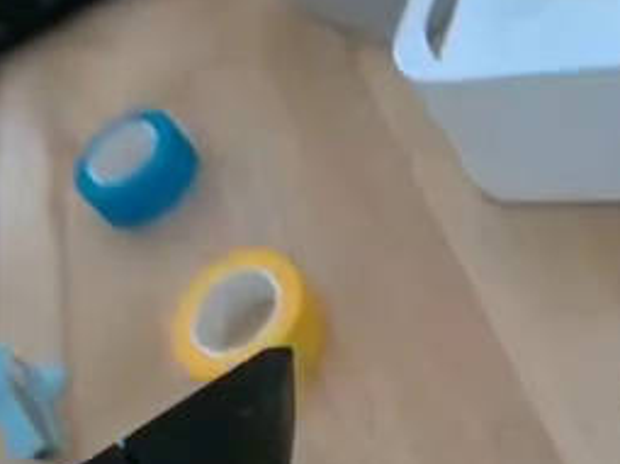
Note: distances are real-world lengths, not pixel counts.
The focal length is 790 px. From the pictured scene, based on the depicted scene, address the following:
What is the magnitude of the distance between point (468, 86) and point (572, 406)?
118mm

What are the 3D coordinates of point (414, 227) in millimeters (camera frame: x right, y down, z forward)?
(47, -2, 346)

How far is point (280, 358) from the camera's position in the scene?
0.333 ft

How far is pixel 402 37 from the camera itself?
0.976ft

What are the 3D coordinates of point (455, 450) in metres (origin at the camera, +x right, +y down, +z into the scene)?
(0.053, 0.078, 0.277)

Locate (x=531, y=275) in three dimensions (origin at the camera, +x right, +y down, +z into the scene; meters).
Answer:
(0.088, 0.017, 0.305)

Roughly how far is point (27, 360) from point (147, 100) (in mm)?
179

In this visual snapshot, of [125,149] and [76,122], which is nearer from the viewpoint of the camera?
[125,149]

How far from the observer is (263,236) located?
38.5cm

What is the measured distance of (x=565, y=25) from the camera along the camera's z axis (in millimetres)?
369

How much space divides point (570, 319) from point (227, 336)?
148 mm

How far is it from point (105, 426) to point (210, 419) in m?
0.296

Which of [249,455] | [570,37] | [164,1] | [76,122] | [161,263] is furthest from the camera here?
[164,1]

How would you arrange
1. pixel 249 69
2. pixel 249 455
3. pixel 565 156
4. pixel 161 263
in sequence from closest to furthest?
pixel 249 455 → pixel 565 156 → pixel 161 263 → pixel 249 69

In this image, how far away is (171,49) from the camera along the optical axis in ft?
1.730

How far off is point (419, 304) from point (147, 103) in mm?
256

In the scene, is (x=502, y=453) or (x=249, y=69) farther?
(x=249, y=69)

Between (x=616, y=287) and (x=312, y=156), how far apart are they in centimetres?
17.3

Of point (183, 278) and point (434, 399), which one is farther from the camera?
point (183, 278)

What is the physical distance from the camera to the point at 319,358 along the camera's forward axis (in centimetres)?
32.8

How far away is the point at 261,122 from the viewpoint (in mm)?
440

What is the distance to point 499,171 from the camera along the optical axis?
313 millimetres

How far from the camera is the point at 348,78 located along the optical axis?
42.8 centimetres
